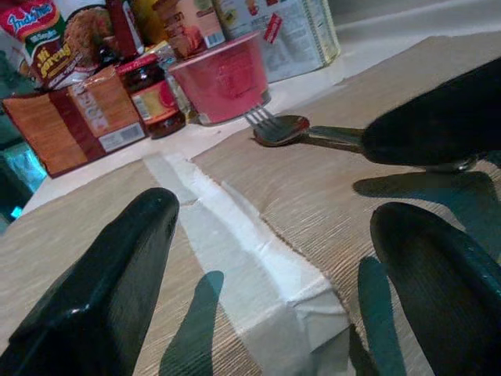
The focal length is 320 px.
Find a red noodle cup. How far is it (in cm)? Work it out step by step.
Position in the image: (223, 81)
Edge pixels: (189, 97), (263, 66)
Apparent size = sqrt((263 - 189)^2 + (97 - 66)^2) = 80 px
True size: about 10.1 cm
Depth = focal length * true size / apparent size = 320 * 10.1 / 80 = 40.4 cm
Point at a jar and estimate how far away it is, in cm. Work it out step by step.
Position in the image: (143, 78)
Edge pixels: (135, 60), (169, 133)
Apparent size = sqrt((169 - 135)^2 + (133 - 60)^2) = 81 px
True size: about 10.5 cm
Depth = focal length * true size / apparent size = 320 * 10.5 / 81 = 41.5 cm
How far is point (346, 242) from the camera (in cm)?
14.3
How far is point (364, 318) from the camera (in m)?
0.140
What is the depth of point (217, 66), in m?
0.365
